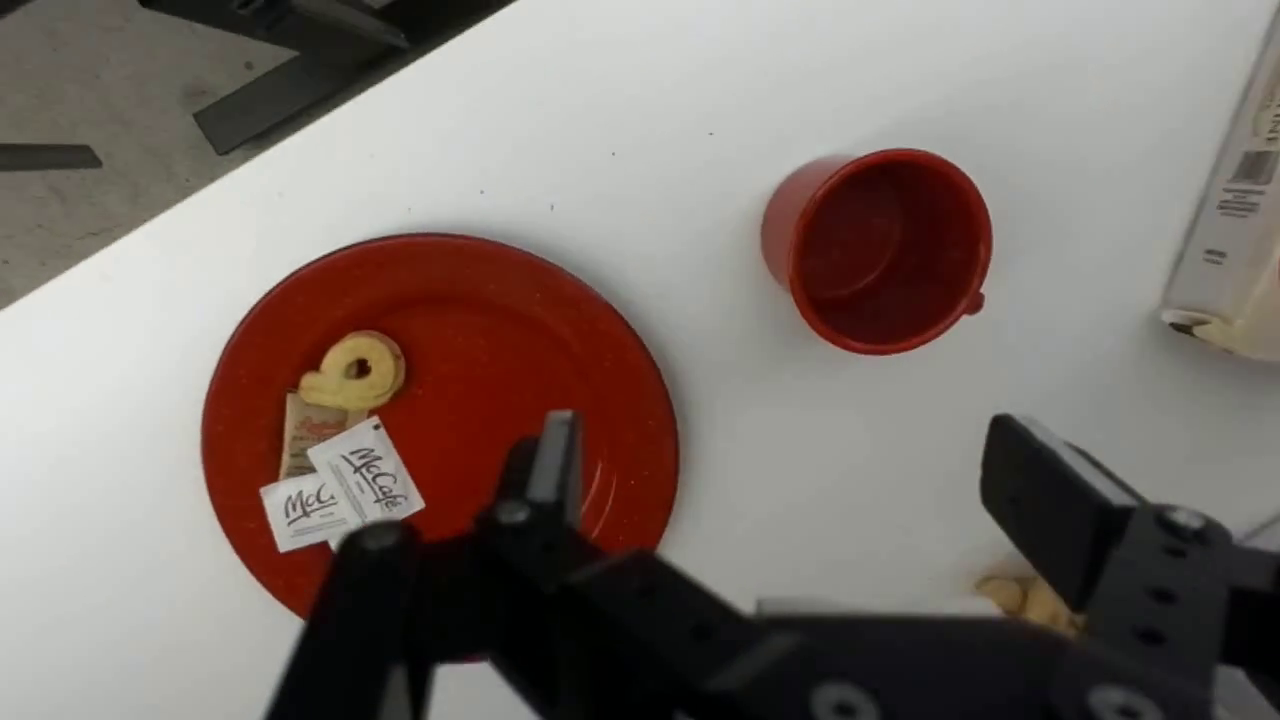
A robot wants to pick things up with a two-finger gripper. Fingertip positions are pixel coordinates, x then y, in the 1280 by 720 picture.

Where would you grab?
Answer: [[879, 202], [885, 112]]

